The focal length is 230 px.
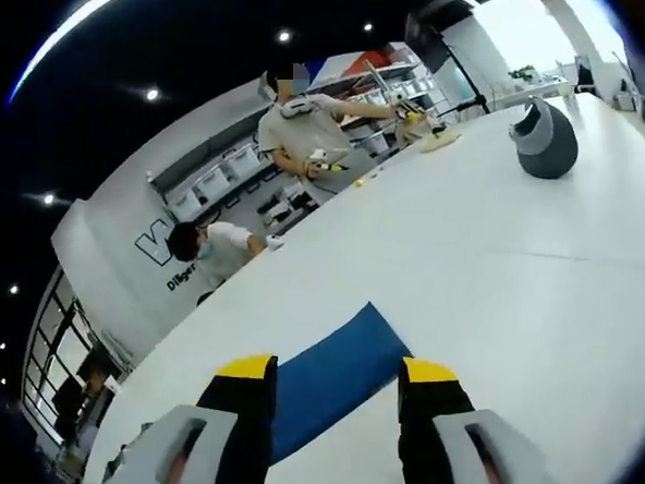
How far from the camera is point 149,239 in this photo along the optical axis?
216.7 centimetres

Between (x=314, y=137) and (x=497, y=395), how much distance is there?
1.35 m

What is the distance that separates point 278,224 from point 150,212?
1.61m

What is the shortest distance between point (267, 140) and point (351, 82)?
2.13 m

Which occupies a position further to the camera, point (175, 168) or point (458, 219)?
point (175, 168)

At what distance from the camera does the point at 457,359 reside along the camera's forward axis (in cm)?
11.4

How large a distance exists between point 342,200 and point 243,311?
640mm

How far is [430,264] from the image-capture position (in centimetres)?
22.2

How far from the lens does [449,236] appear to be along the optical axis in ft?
0.80

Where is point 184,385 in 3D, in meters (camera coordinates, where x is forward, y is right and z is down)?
(0.296, -0.248, 0.247)

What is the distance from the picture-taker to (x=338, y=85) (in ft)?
8.23

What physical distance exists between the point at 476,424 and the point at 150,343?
3037 mm

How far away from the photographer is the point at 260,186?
2685 mm

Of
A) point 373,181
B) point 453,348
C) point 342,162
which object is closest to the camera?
point 453,348

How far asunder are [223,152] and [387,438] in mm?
2982

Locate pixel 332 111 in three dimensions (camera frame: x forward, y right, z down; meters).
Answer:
(1.267, 0.058, -0.809)

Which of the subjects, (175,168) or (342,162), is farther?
(175,168)

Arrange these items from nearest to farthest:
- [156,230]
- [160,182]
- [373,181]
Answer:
[373,181] < [160,182] < [156,230]

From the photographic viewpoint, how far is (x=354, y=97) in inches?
100.77

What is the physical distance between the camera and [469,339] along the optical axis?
0.12 m

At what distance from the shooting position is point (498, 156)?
0.36 metres

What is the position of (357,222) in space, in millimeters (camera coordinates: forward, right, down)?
(515, 80, -43)
